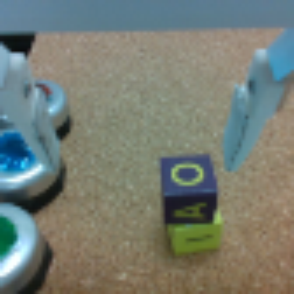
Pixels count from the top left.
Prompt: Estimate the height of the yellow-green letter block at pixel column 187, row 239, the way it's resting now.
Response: approximately 0.033m

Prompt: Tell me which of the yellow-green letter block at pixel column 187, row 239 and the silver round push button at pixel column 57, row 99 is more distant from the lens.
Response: the silver round push button

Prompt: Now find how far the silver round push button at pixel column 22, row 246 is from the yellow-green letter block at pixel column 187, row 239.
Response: approximately 0.110m

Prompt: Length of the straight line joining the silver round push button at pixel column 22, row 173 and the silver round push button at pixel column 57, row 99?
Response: approximately 0.096m

